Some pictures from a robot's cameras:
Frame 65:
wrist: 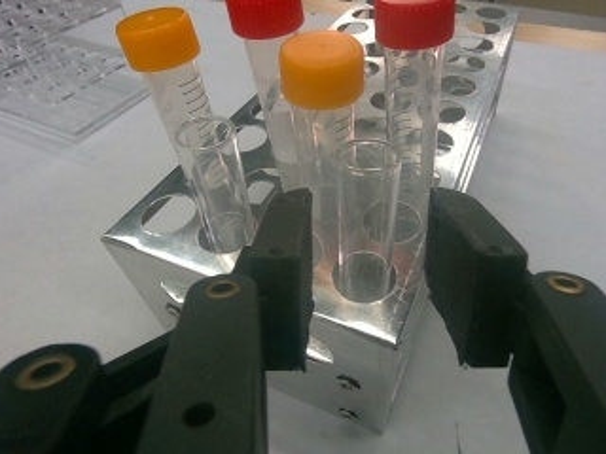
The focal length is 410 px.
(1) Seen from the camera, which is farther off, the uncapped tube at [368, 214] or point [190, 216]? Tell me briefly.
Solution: Point [190, 216] is farther.
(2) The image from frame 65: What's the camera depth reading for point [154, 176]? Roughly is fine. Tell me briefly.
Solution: Somewhere near 28 centimeters.
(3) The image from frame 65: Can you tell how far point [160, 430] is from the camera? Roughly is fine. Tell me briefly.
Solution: I'd estimate 5 centimeters.
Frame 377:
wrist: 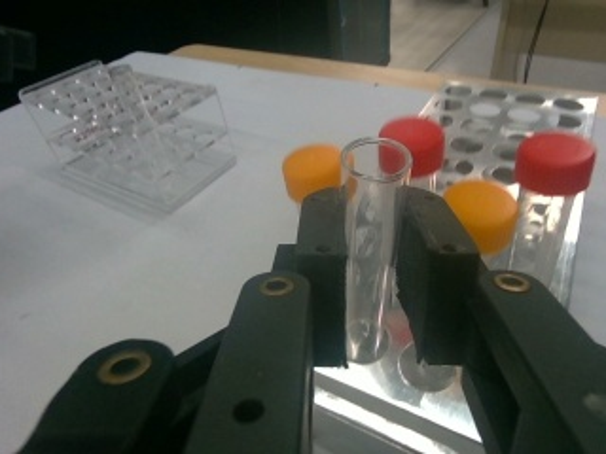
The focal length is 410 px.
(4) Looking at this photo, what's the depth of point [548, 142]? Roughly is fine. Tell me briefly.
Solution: Close to 11 centimeters.
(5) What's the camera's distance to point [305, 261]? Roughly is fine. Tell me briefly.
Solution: Point [305, 261] sits about 8 centimeters away.
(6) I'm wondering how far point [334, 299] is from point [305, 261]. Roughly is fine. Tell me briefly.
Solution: roughly 1 centimeter
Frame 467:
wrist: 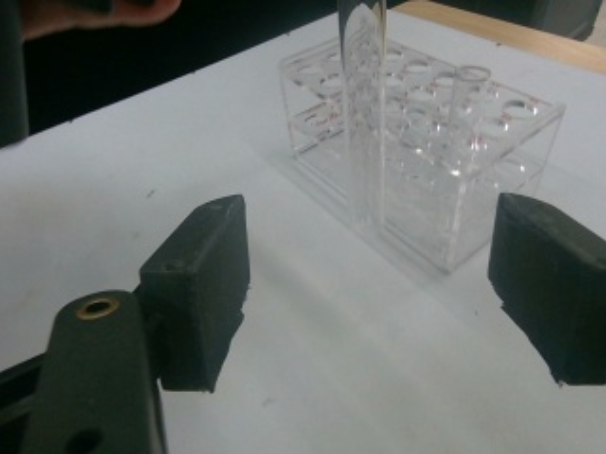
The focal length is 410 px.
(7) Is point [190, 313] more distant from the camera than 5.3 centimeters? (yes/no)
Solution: Yes.
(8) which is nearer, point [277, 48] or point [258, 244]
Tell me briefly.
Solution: Point [258, 244] is closest.
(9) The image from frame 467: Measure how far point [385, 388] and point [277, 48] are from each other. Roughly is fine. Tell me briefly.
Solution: I get 39 centimeters.
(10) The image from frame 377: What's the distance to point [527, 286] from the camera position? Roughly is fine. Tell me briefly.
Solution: Around 7 centimeters.
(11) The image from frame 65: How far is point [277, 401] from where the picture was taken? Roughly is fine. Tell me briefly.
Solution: It's 17 centimeters away.
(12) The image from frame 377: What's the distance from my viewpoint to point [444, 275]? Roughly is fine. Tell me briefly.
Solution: 8 centimeters or so.
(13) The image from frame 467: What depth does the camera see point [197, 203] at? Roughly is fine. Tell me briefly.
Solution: The camera is 30 centimeters from point [197, 203].
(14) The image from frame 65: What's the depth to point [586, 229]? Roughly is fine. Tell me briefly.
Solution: 21 centimeters from the camera.
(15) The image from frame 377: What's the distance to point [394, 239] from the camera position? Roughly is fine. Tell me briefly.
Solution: It's 9 centimeters away.
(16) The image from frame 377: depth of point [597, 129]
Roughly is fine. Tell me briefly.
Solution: Somewhere near 35 centimeters.
